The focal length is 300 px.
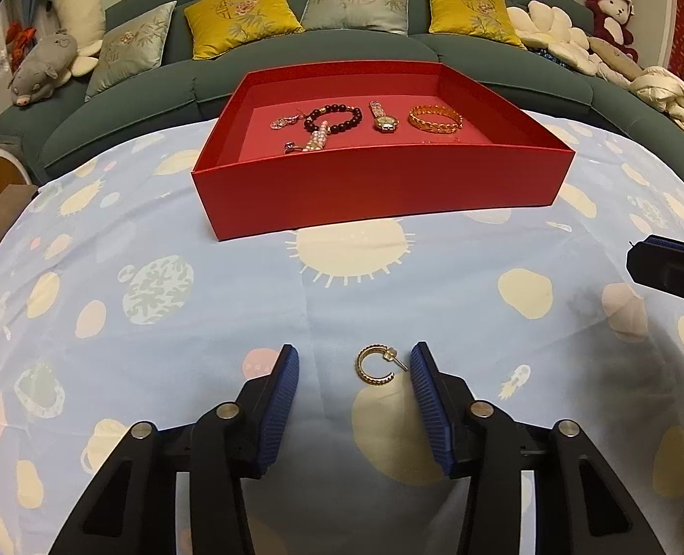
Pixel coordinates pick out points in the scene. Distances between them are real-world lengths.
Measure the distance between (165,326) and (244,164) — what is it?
9.1cm

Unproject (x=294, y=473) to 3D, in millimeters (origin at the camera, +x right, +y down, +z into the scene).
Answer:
(-19, 73, 95)

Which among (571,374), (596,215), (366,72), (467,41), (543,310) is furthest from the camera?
(467,41)

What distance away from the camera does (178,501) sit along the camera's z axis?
0.277 feet

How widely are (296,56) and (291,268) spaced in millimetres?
798

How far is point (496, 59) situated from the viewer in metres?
0.68

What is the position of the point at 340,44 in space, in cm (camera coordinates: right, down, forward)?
(-1.4, -68.0, 69.5)

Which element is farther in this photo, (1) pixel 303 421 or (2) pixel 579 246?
(2) pixel 579 246

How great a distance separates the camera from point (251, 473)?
0.06 metres

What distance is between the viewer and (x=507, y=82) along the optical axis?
68.7cm

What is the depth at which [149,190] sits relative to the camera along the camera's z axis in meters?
0.22

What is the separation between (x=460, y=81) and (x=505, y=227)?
20.9 cm

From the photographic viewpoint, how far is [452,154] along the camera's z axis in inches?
5.71

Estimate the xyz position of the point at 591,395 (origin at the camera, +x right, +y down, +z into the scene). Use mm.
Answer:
(118, 57, 100)

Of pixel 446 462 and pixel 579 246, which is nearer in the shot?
pixel 446 462

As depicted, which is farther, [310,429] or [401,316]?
[401,316]

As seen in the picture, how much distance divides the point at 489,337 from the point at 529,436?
66 millimetres

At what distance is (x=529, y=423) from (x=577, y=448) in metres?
0.06

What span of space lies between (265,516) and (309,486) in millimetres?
22

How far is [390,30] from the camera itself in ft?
2.77

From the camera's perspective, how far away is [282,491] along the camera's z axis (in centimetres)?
9.0

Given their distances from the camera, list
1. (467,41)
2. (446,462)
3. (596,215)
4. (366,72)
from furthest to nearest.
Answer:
1. (467,41)
2. (366,72)
3. (596,215)
4. (446,462)

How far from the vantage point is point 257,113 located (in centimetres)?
30.0
